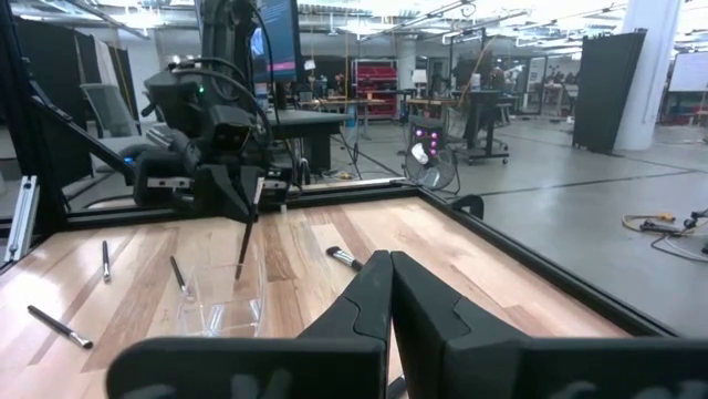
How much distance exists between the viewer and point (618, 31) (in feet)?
14.418

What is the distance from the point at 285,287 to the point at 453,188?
11.382 ft

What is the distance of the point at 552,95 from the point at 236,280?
552.0 cm

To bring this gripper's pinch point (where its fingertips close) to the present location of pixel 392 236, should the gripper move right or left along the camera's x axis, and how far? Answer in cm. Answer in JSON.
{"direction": "right", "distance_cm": 5.1}

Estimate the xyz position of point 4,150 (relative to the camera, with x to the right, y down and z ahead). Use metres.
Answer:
(-3.856, -0.567, 3.917)

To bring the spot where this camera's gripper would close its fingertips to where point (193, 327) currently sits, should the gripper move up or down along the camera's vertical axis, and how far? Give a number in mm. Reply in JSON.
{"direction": "down", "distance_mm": 116}

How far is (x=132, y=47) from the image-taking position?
398.8 cm

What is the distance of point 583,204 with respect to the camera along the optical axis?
10.795 ft

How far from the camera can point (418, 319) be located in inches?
2.87

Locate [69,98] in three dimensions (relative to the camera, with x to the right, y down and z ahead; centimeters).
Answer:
(-229.5, -82.9, 284.7)

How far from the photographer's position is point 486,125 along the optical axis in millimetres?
4702

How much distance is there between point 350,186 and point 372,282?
753 mm

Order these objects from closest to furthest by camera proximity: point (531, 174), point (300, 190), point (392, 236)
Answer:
point (392, 236), point (300, 190), point (531, 174)

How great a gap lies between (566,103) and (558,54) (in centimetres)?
66.1

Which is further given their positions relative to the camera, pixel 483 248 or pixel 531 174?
pixel 531 174

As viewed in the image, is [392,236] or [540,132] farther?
[540,132]

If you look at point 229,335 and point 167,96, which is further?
point 167,96

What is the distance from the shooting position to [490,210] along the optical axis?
3.210 metres

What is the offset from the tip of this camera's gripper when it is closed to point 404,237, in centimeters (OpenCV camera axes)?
(7.0, 4.1, 48.8)

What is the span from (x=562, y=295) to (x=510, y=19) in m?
5.204

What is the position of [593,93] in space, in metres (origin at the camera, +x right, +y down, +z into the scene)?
(3.096, -1.404, 4.630)

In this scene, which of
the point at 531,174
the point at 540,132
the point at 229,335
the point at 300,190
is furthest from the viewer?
the point at 540,132

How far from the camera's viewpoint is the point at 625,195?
3482 millimetres

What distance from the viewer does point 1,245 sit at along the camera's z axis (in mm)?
574

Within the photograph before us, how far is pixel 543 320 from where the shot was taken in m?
0.387

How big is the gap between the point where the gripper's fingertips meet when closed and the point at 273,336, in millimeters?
300

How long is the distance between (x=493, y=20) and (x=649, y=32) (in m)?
1.752
